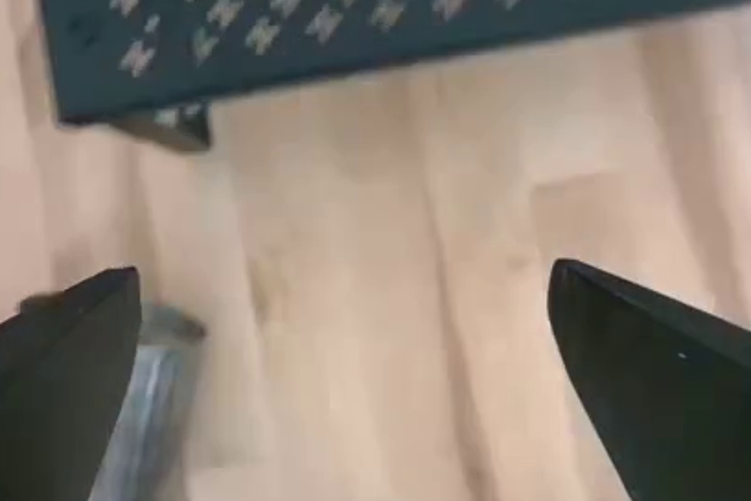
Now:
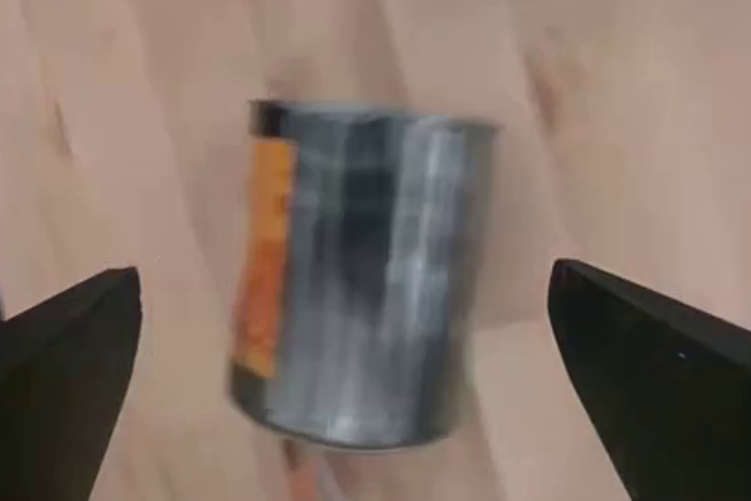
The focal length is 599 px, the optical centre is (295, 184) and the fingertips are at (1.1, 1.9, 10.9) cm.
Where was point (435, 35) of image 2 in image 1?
[186, 238]
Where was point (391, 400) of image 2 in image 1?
out of view
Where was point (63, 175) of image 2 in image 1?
out of view
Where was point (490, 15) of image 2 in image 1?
[227, 230]
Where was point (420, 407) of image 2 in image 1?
out of view
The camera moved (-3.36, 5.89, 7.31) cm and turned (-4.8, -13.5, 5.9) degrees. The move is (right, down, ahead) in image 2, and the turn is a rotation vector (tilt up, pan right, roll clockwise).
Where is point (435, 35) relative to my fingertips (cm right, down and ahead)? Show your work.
Match in image 1: (186, 238)
Lens distortion: small
Without the rotation = (186, 238) rotated by (4.8, 13.5, -5.9) degrees = (332, 191)
Parallax in y = 191 - 35 = 156 px
Pixels from centre = 191 - 184 = 7 px
Depth = (focal length * move down - pixels from centre * move ahead) / parallax = (599 * 5.89 - 7 * 7.31) / 156 = (3528.11 - 51.17) / 156 = 3476.94 / 156 = 22.3 cm
Right of the camera = (x - centre x) * depth / focal length = (435 - 295) * 22.3 / 599 = 5.2 cm
Down from the camera = (y - centre y) * depth / focal length = (35 - 184) * 22.3 / 599 = -5.5 cm
Offset = (right, down, depth) - fingertips = (5.2, -5.5, 22.3) - (1.1, 1.9, 10.9) = (4.1, -7.4, 11.4) cm
Is that point where the fingertips would close? no
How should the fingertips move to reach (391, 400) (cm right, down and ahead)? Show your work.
Match in image 1: out of view, so can't triangulate
Depth by eye ~ 15.2 cm
Right of the camera = (x - centre x) * depth / focal length = (391 - 295) * 15.2 / 599 = 2.4 cm
Down from the camera = (y - centre y) * depth / focal length = (400 - 184) * 15.2 / 599 = 5.5 cm
Offset = (right, down, depth) - fingertips = (2.4, 5.5, 15.2) - (1.1, 1.9, 10.9) = (1.3, 3.6, 4.3) cm
Is that point where the fingertips would close? no
